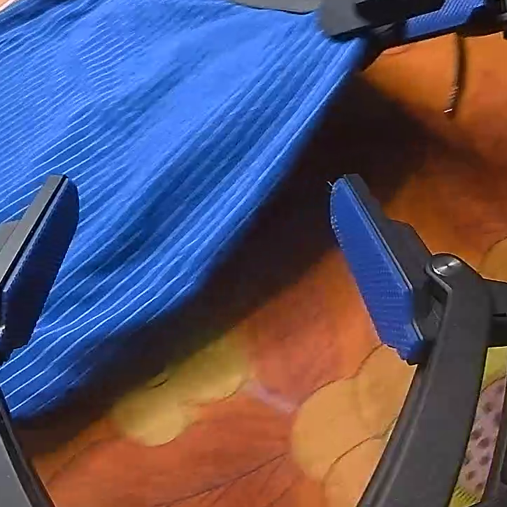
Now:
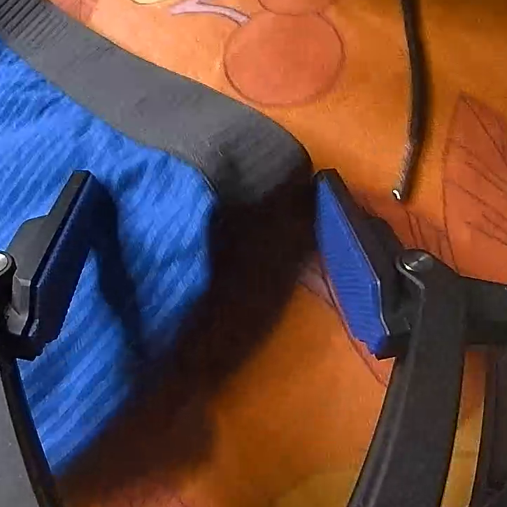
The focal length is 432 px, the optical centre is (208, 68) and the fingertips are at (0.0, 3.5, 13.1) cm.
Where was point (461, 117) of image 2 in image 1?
[484, 83]
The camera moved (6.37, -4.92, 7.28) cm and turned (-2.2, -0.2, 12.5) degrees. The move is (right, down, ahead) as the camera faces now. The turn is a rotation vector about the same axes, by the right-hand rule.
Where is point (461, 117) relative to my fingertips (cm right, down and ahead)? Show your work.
Same point in image 1: (484, 83)
Lens distortion: too large to triangulate
Depth by eye: about 12.8 cm
Right of the camera: about 8.6 cm
Down from the camera: about 1.7 cm
Offset = (right, down, depth) - fingertips = (8.6, 1.7, 12.8) - (0.0, 3.5, 13.1) = (8.6, -1.8, -0.3) cm
Would the fingertips close on that exact spot? no
